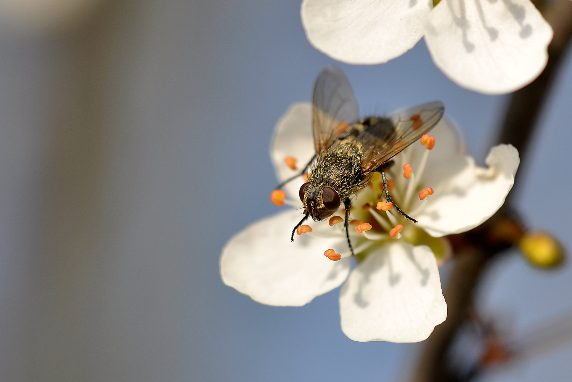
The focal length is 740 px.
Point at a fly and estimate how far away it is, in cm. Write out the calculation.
Position in the image: (353, 147)
Endpoints: (291, 239), (429, 102)
Size in the image = sqrt((429 - 291)^2 + (239 - 102)^2) = 194 px
True size ≈ 1.3 cm
Depth = focal length * true size / size in the image = 740 * 1.3 / 194 = 5.0 cm
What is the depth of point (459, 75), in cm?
4.0
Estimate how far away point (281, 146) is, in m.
0.053
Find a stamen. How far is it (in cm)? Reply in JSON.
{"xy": [418, 174], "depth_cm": 4.9}
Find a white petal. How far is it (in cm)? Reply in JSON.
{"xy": [282, 262], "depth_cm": 5.1}
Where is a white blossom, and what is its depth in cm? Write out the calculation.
Position in the image: (380, 258)
Endpoints: (227, 283), (513, 180)
Size in the image = sqrt((513 - 227)^2 + (283 - 180)^2) = 304 px
True size ≈ 2.0 cm
Depth = focal length * true size / size in the image = 740 * 2.0 / 304 = 4.9 cm
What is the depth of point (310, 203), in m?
0.047
